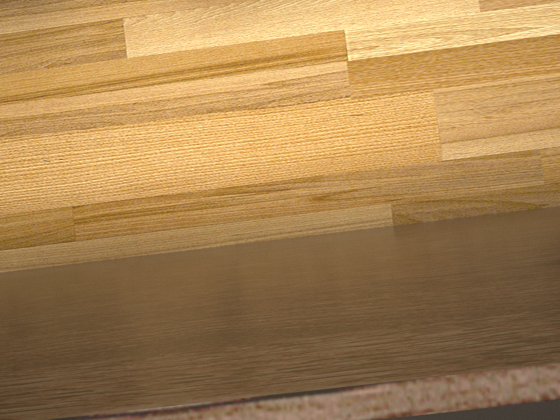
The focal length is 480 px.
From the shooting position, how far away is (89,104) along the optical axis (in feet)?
4.17

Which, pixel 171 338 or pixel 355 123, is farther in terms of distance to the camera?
pixel 355 123

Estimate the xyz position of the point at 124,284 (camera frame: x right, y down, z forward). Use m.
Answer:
(-0.25, 0.15, 0.78)

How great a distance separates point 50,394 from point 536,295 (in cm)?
38

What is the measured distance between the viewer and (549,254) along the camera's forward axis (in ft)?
1.94

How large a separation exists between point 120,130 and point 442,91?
0.84 m

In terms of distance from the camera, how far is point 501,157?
1.24m

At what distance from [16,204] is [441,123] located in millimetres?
1124

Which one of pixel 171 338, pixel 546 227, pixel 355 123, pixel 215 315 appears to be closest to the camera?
pixel 171 338

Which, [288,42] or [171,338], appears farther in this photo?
[288,42]

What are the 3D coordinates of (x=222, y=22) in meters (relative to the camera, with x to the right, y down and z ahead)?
(-0.15, -0.43, 1.26)

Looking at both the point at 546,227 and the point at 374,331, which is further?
the point at 546,227

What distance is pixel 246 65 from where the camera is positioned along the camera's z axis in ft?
4.13

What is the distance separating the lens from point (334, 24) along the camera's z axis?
1.25m

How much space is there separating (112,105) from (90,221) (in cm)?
31

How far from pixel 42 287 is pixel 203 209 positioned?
472 mm

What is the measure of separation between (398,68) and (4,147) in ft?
3.45

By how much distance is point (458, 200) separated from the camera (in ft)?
4.07

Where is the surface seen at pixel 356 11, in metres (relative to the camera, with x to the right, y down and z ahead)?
(0.20, -0.46, 1.25)

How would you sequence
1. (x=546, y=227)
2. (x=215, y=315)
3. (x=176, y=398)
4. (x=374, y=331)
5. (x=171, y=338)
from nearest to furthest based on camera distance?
(x=176, y=398), (x=374, y=331), (x=171, y=338), (x=215, y=315), (x=546, y=227)

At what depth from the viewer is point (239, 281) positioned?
26.3 inches

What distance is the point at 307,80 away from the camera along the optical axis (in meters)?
1.25

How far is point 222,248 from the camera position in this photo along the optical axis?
47.2 inches
